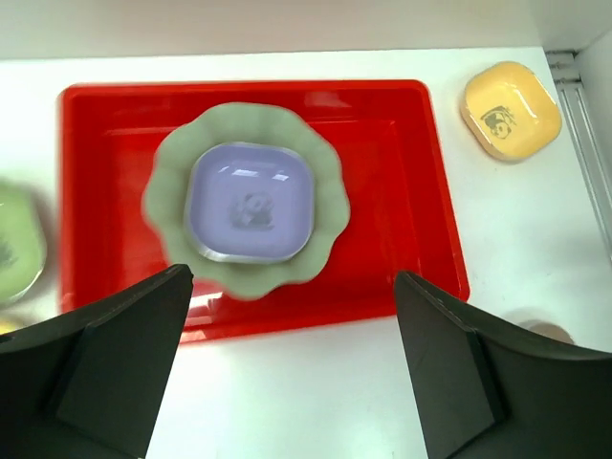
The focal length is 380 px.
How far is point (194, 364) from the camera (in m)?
0.440
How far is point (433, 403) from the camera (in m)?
0.103
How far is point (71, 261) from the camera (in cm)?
36.8
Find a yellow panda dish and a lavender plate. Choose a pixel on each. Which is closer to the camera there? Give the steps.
Yellow panda dish: at (509, 110), depth ~ 59.1 cm
Lavender plate: at (250, 210), depth ~ 46.9 cm
Depths: 46.9 < 59.1
Closer: lavender plate
